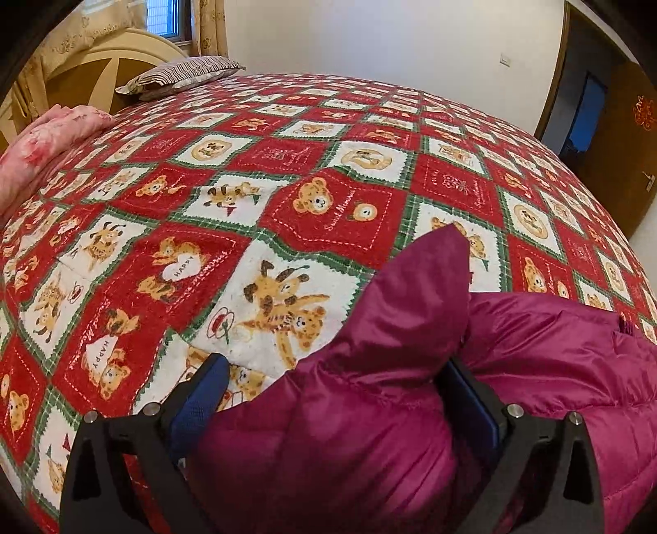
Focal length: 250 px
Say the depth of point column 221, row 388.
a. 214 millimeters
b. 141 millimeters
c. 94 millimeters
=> c
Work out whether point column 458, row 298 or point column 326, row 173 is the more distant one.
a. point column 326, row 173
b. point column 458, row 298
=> a
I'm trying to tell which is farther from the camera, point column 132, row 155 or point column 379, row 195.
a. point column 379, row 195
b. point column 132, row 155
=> b
